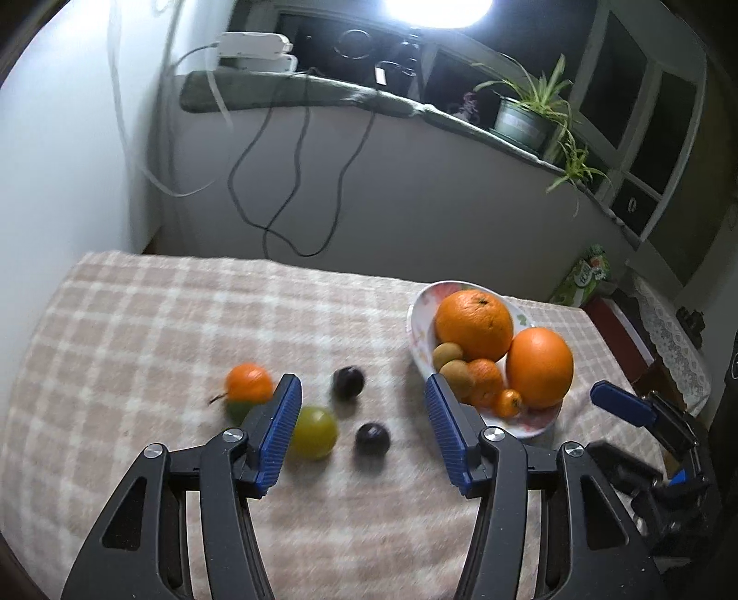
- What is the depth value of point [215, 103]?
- Roughly 337 millimeters from the viewpoint.
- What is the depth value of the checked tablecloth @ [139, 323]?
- Roughly 190 millimeters from the viewpoint.
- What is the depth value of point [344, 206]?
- Roughly 547 millimeters from the viewpoint.
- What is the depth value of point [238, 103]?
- Roughly 352 millimeters from the viewpoint.
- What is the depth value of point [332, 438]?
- Roughly 162 millimeters from the viewpoint.
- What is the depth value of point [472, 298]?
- Roughly 238 millimeters from the viewpoint.
